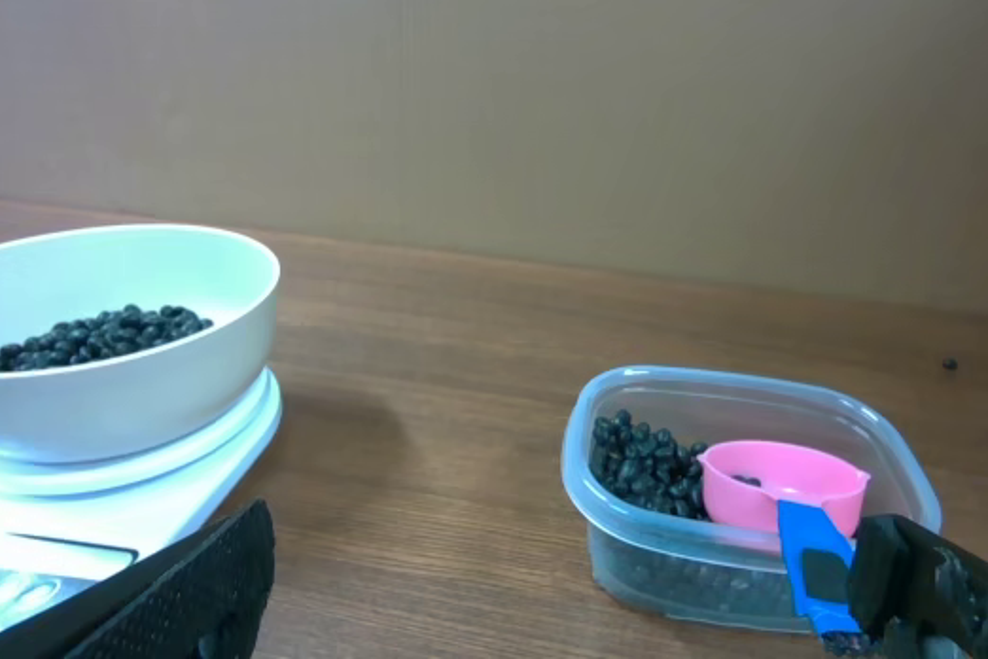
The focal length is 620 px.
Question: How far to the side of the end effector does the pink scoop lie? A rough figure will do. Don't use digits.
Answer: Twelve centimetres right

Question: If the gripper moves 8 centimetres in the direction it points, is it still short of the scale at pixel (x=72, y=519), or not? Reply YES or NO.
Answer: YES

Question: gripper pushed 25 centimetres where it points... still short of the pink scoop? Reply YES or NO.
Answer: NO

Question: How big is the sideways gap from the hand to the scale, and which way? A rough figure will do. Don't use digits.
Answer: Twenty-three centimetres left

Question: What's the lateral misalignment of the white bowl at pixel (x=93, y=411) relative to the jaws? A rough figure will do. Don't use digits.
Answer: Twenty centimetres left

